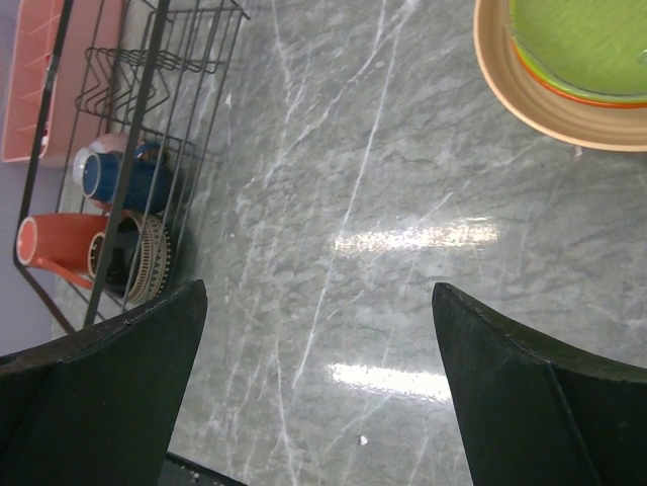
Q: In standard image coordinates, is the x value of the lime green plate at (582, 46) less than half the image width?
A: no
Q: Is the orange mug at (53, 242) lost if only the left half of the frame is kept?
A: no
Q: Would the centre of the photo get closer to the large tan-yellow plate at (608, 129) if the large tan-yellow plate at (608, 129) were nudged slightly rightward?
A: no
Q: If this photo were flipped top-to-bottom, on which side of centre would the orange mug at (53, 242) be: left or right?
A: left
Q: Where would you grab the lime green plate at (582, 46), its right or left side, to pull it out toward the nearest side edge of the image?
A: right
